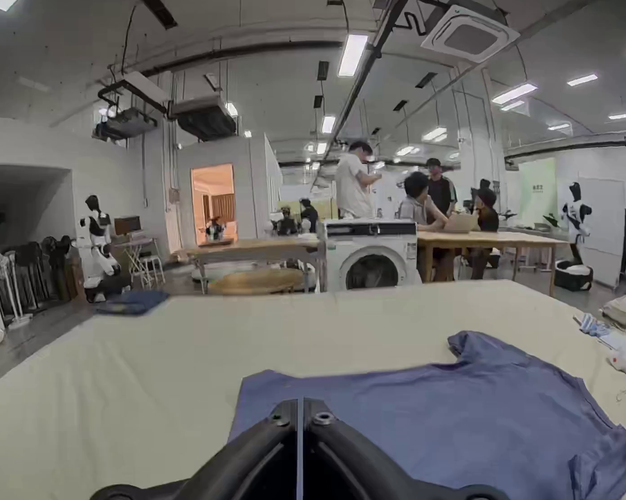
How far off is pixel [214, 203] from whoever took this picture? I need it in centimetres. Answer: 670.3 centimetres
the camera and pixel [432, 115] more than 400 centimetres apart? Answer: yes
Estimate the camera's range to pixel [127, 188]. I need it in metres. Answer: 4.828 metres
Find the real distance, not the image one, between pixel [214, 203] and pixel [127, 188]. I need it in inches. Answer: 95.0 inches
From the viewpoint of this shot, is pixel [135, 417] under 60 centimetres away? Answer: yes
